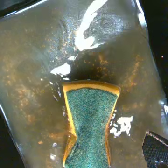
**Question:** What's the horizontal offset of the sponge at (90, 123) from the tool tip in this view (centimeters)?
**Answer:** 2.0 cm right

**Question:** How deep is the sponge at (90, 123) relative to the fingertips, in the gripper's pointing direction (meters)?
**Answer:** Approximately 0.044 m

